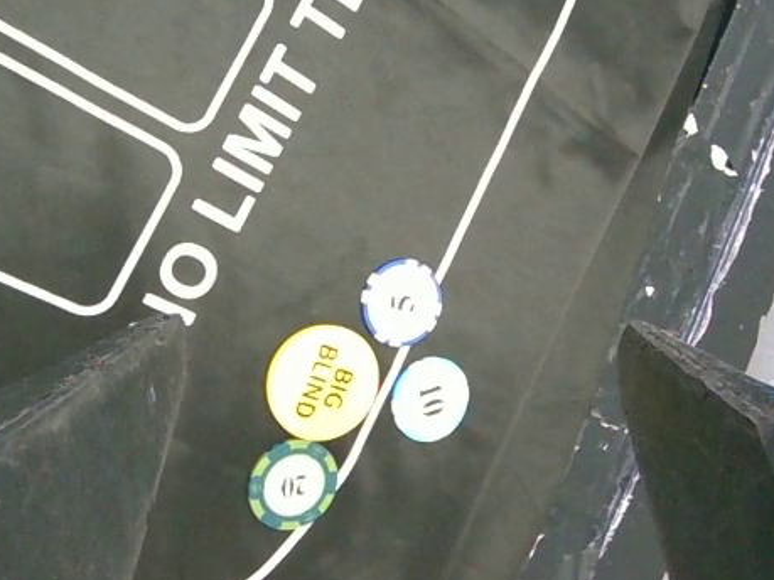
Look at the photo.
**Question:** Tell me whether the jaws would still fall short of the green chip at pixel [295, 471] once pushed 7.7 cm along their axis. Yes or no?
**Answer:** No.

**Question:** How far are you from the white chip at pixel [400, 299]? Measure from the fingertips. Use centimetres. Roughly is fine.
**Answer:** 18 cm.

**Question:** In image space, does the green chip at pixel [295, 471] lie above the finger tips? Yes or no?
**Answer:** No.

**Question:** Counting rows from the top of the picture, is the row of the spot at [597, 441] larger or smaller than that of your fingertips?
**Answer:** Larger.

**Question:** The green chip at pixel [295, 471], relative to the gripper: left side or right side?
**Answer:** Left.

